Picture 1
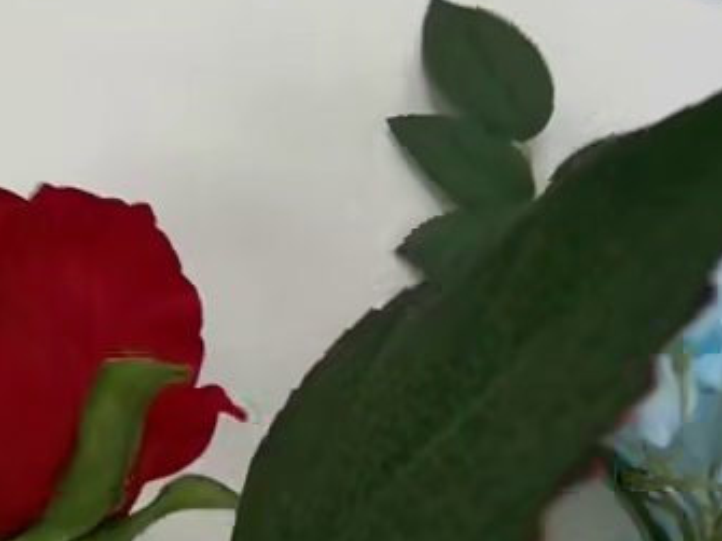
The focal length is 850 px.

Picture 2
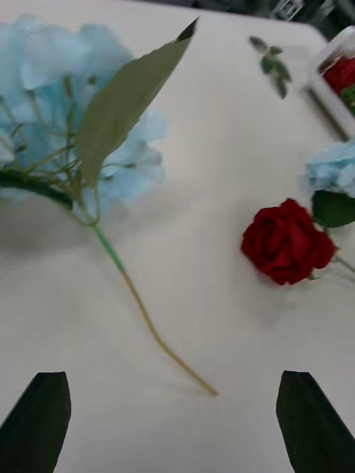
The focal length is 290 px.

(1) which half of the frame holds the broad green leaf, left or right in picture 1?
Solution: right
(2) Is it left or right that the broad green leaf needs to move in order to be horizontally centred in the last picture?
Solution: left
